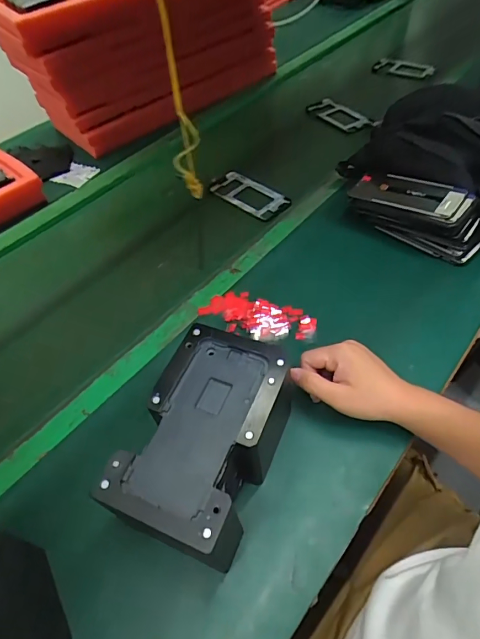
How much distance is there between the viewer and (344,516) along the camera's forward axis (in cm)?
40.0

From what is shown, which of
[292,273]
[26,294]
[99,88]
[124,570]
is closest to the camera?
[124,570]

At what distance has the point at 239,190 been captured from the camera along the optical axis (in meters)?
0.77

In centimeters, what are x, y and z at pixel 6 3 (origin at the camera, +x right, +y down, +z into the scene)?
(-40.5, -54.9, 70.8)

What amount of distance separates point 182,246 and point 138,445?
0.39 metres

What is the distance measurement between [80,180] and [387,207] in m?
0.60

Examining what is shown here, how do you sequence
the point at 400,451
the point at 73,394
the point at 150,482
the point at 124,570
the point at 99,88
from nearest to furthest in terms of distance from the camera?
the point at 150,482, the point at 124,570, the point at 400,451, the point at 73,394, the point at 99,88

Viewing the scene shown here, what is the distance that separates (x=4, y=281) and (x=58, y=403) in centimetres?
32.2

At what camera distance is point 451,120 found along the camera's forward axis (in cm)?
62.9

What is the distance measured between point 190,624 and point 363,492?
20.0 centimetres

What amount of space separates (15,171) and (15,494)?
1.942 ft

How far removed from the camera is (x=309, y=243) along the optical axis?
674mm

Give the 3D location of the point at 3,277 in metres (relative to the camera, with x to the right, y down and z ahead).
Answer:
(-0.415, -0.073, 0.716)

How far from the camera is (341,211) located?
2.145 feet

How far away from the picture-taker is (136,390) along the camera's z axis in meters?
0.50

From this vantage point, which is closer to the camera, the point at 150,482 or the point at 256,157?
the point at 150,482

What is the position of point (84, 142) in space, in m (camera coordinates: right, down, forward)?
(-0.330, -0.376, 0.866)

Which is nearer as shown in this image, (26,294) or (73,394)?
(73,394)

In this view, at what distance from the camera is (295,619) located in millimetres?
353

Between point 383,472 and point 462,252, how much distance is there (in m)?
0.35

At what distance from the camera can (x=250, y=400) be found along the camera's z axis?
14.83 inches

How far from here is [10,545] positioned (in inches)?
14.49

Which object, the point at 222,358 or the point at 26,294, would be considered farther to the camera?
the point at 26,294
